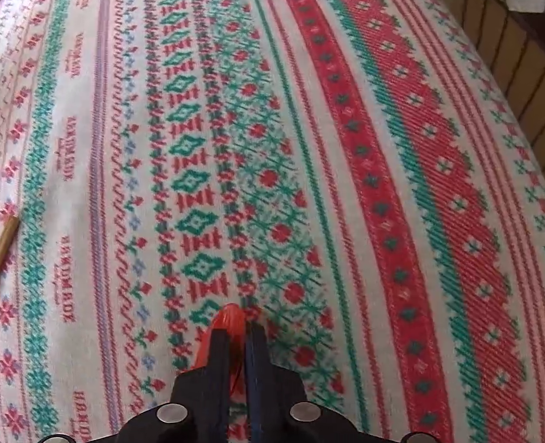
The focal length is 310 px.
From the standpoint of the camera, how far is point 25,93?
19.4 cm

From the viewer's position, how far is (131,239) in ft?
0.478

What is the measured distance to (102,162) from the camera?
16.1 cm

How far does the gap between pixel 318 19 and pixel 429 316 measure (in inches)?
5.48

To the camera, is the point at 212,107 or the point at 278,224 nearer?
the point at 278,224

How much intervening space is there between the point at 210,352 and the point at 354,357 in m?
0.048

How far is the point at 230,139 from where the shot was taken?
149 mm

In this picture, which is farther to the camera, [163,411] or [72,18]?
[72,18]

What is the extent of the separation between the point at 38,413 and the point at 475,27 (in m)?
0.486

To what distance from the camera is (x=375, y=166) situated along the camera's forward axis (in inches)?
5.15

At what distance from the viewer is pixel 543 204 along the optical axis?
11.4 cm

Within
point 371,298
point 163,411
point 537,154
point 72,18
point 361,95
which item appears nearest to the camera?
point 163,411

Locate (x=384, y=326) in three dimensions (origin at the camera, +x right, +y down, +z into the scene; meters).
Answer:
(0.037, 0.034, 0.114)

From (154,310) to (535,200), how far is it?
0.155 m

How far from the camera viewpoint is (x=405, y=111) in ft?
0.438

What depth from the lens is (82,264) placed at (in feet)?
0.483

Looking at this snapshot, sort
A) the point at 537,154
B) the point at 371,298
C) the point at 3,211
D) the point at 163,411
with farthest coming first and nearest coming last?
the point at 537,154, the point at 3,211, the point at 371,298, the point at 163,411

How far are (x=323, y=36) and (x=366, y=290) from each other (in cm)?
11.4

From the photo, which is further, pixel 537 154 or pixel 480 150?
pixel 537 154

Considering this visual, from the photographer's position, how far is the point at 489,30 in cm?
29.3

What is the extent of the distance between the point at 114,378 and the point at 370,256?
0.359 feet

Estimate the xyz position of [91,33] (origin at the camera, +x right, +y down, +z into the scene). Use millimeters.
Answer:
(-114, -125, 195)

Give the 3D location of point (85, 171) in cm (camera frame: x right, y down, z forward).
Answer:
(-9.0, -2.5, 16.2)
